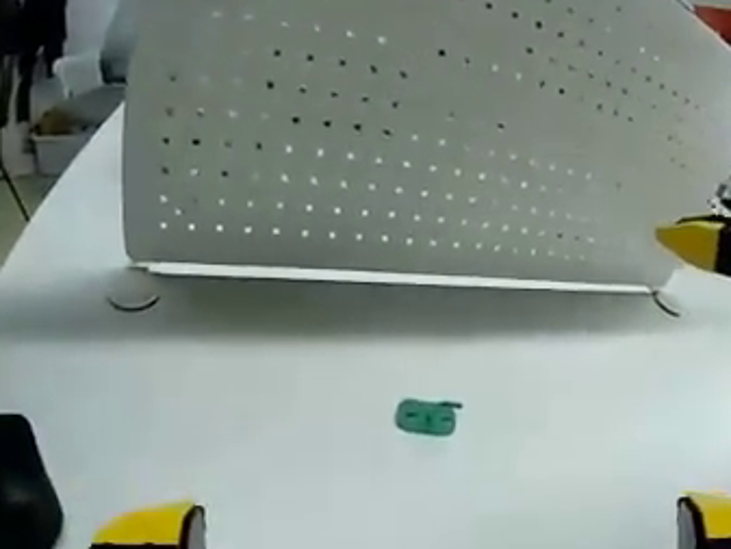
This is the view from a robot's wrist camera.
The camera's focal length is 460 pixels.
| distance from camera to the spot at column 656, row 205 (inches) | 19.5 |
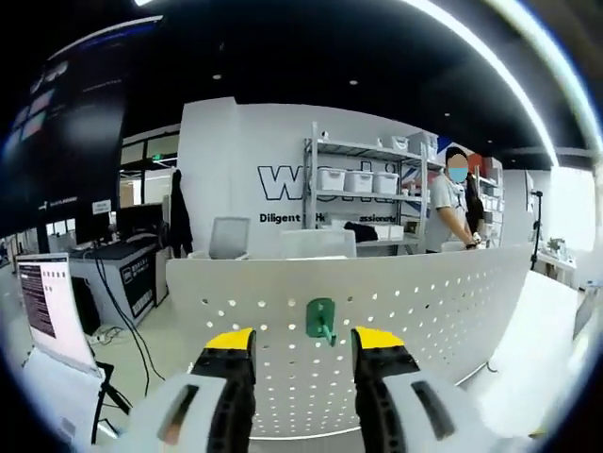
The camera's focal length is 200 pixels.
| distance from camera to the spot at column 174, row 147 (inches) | 104.9 |
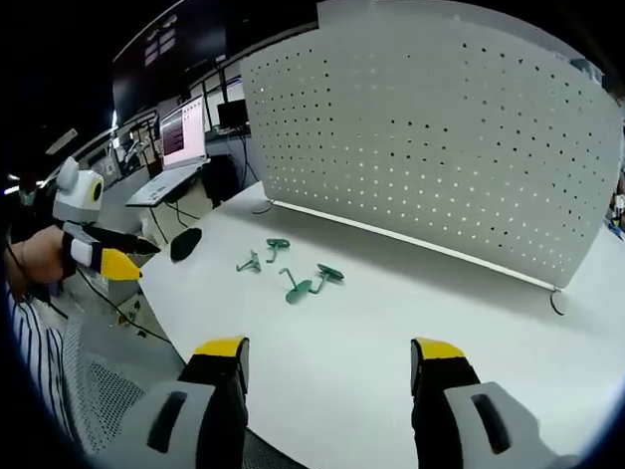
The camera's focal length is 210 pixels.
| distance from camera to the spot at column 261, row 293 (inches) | 12.1 |
